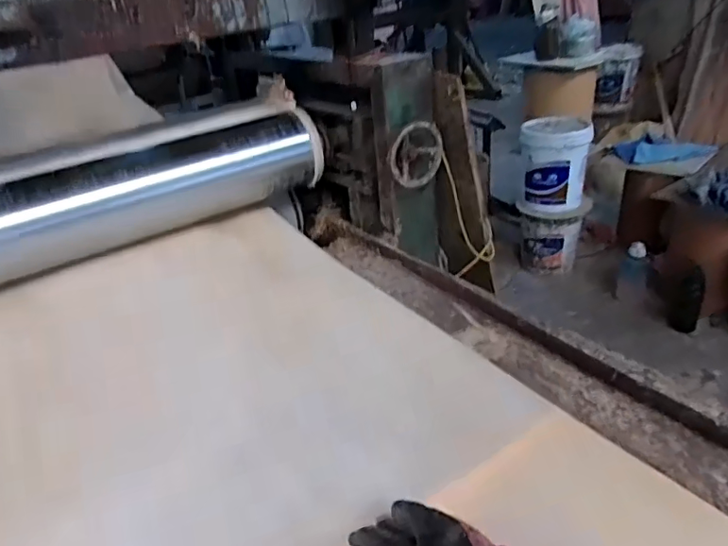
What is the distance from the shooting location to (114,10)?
100.7cm

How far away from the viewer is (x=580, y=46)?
2473mm

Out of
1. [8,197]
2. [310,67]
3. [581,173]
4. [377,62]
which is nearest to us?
[8,197]

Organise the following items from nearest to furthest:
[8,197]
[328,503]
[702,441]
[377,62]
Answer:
1. [328,503]
2. [702,441]
3. [8,197]
4. [377,62]

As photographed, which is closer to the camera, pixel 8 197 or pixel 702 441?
pixel 702 441

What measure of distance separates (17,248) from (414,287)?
0.916 m

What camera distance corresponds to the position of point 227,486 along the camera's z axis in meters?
0.734

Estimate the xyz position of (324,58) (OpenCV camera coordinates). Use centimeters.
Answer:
(-12.7, -68.3, 166.5)

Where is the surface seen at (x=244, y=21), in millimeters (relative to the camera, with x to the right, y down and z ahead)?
(-268, -561, 1162)

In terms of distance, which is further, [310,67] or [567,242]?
[567,242]

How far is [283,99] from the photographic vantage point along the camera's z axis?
55.30 inches

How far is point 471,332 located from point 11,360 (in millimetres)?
935

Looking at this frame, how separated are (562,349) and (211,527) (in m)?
0.631

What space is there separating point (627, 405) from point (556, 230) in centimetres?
183.0

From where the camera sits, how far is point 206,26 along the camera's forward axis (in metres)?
1.134

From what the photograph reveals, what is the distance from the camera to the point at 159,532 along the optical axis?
0.690 metres

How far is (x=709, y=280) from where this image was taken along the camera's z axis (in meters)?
2.111

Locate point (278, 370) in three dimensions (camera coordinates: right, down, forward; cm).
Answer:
(-14.2, 16.1, 85.9)

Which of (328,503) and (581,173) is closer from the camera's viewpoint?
(328,503)

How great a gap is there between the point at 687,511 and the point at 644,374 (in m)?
0.253

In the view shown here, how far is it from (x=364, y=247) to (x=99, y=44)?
730mm

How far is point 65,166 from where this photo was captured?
1137mm

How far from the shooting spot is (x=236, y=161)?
132.5 cm
